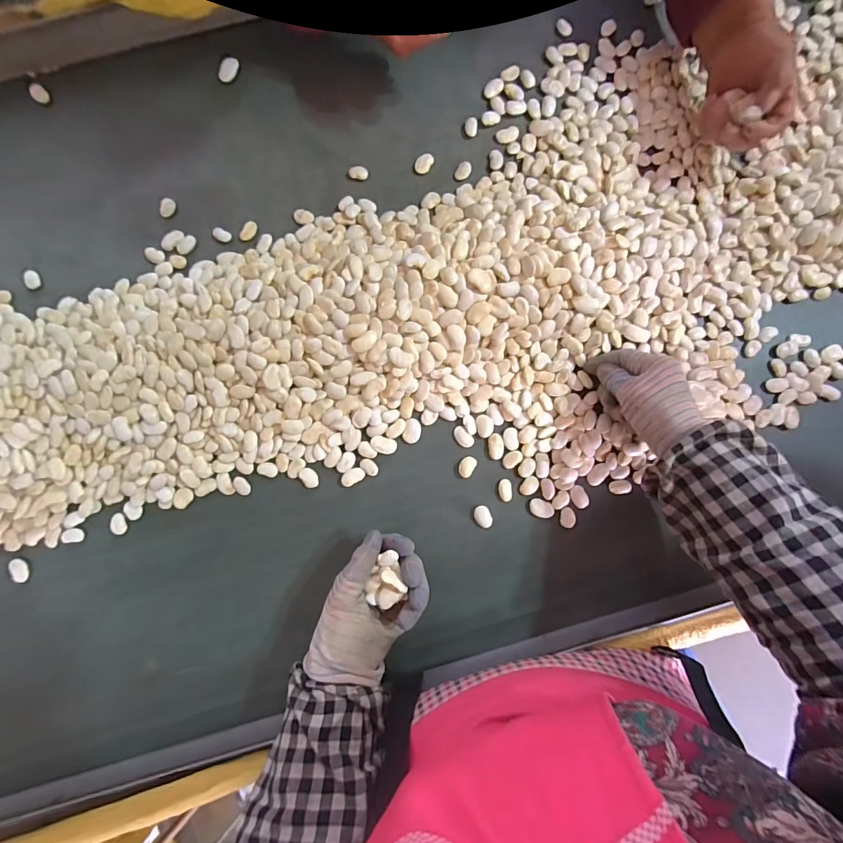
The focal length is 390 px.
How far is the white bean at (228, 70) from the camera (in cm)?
46.4
